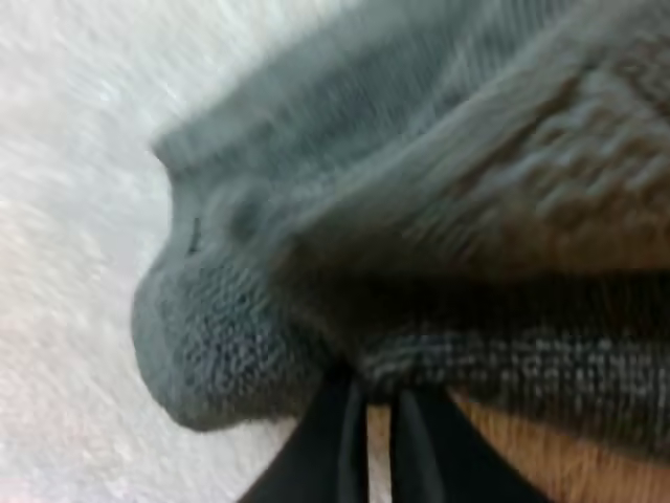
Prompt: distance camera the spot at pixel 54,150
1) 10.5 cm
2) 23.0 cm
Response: 2

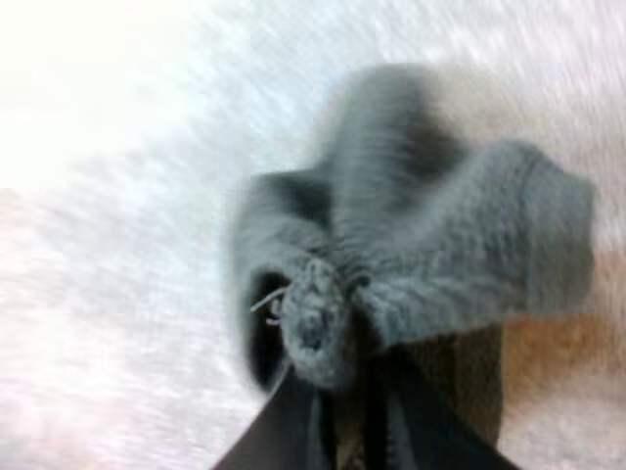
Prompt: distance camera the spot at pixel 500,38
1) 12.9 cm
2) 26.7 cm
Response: 2

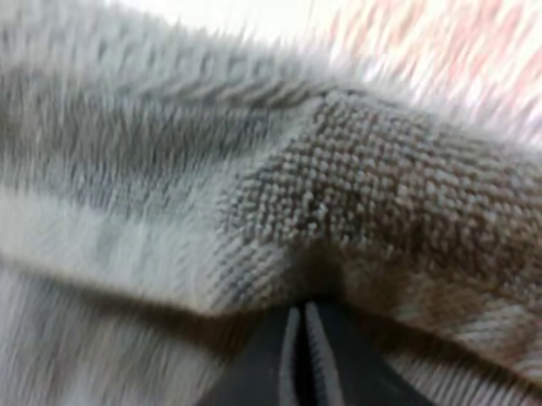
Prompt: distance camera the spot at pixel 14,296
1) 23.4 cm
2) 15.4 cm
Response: 2

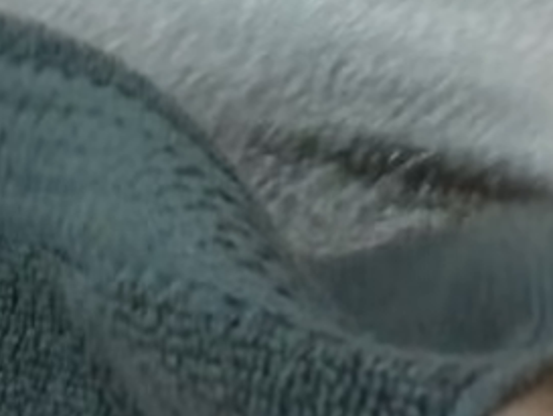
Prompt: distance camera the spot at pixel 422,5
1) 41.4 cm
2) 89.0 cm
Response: 1

